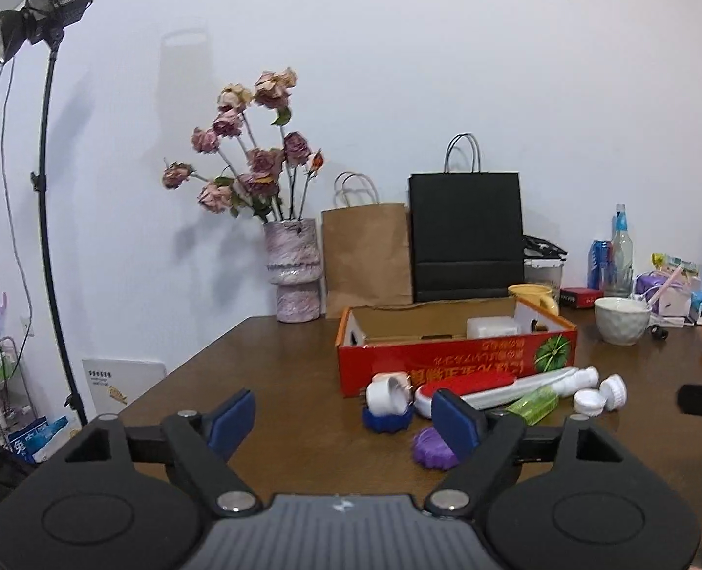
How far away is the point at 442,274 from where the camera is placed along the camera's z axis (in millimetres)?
787

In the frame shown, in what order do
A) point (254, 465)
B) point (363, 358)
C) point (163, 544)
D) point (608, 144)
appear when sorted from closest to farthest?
1. point (163, 544)
2. point (254, 465)
3. point (363, 358)
4. point (608, 144)

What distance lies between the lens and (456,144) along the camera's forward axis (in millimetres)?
836

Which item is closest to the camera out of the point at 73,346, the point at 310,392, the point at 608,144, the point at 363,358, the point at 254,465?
the point at 254,465

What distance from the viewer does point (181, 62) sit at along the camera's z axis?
0.87 metres

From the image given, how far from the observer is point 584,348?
1.735 feet

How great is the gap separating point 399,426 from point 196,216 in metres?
0.84

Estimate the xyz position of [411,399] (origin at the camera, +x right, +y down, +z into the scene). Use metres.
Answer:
(0.069, 0.131, 0.398)

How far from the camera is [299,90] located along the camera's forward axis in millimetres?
857

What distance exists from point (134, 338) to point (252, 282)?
0.49 metres

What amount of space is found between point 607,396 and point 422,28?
3.079 ft

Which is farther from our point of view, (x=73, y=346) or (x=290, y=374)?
(x=73, y=346)

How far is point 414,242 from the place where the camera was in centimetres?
78.9

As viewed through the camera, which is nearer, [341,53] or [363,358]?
[363,358]

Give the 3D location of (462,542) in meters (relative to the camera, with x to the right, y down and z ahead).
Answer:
(0.018, 0.041, 0.045)

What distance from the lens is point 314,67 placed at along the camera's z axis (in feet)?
2.76

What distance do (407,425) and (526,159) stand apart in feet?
2.51

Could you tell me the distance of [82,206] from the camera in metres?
0.99

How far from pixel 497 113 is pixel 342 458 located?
866 millimetres

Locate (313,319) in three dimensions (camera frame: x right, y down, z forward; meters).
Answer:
(-0.089, 0.082, 0.858)

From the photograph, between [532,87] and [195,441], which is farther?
[532,87]

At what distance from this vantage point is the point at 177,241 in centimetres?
96.9

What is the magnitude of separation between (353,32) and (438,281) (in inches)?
27.45
